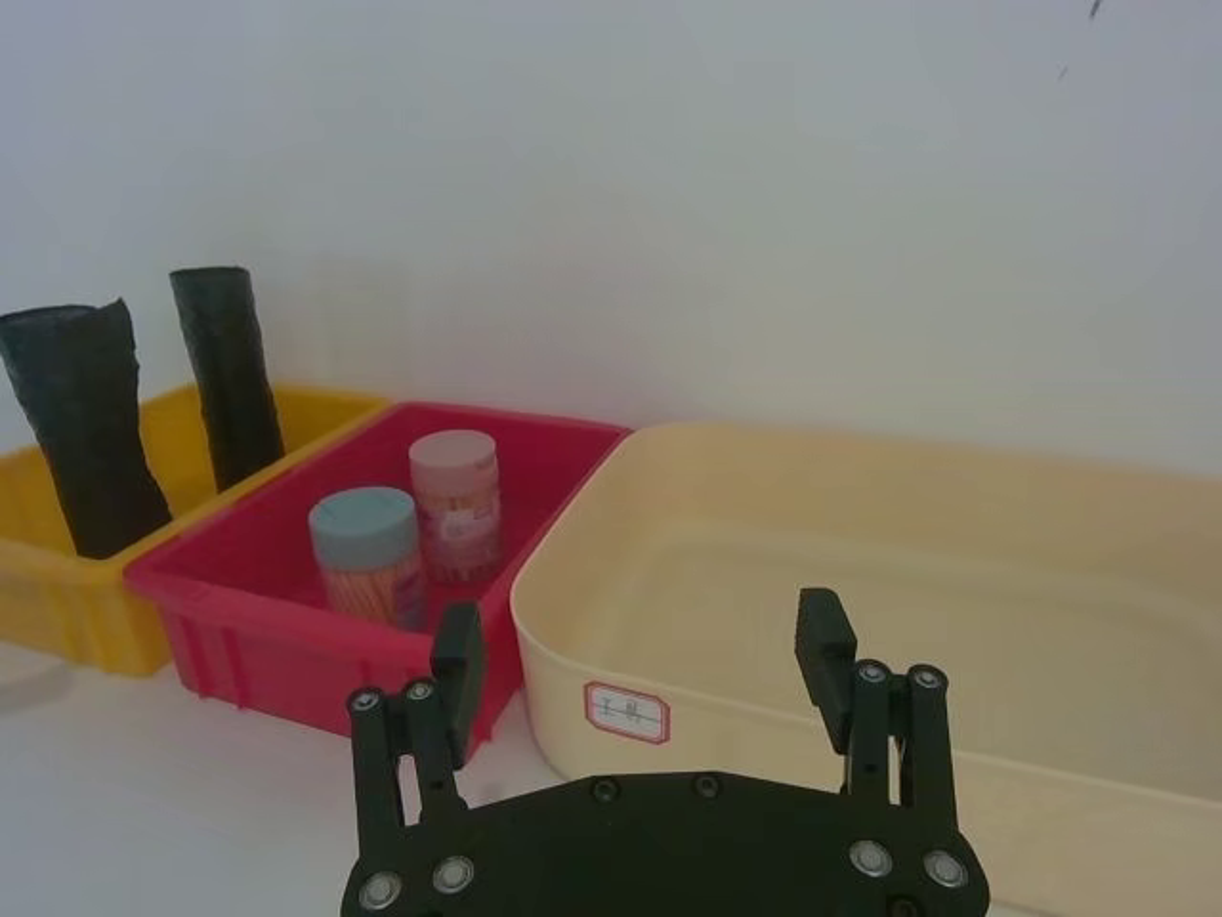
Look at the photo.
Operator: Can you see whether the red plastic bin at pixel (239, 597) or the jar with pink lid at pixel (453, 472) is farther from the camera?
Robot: jar with pink lid
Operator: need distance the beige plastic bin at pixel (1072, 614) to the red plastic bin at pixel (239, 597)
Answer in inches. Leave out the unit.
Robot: 16.6
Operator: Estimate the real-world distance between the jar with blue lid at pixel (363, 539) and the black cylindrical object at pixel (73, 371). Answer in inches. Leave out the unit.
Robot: 6.8
